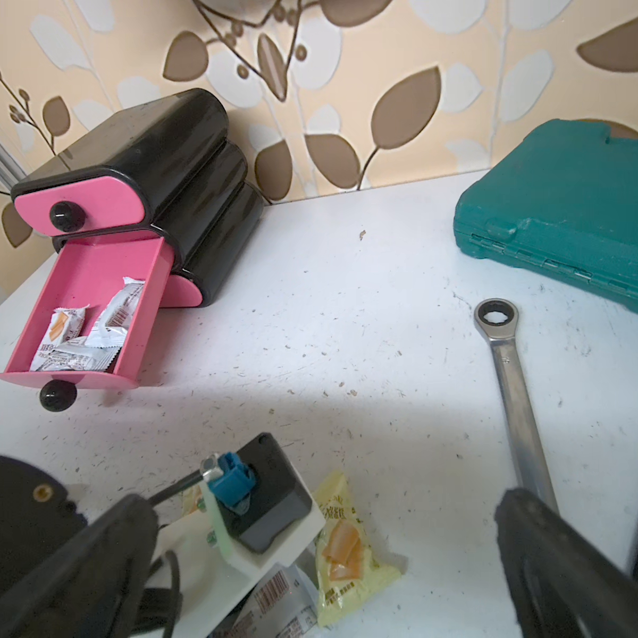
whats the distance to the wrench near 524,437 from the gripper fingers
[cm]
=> Around 21.8 cm
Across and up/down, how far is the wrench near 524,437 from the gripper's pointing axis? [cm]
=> 14.5 cm to the right and 9.9 cm down
